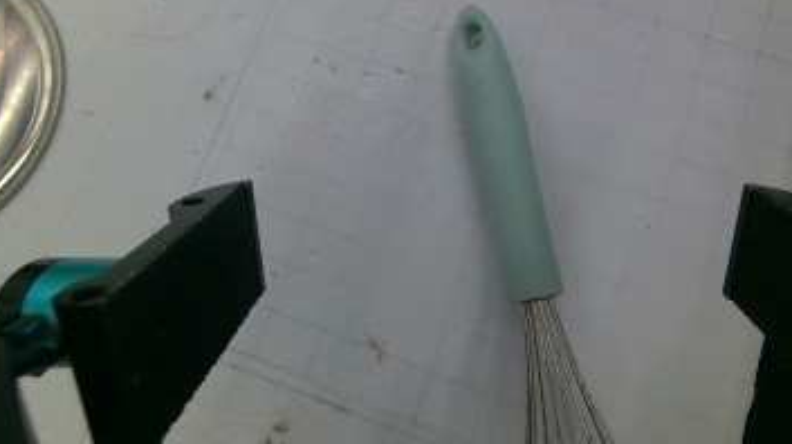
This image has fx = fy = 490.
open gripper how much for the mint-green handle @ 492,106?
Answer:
Around 2.3 cm
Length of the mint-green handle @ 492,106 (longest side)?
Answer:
Around 12.4 cm
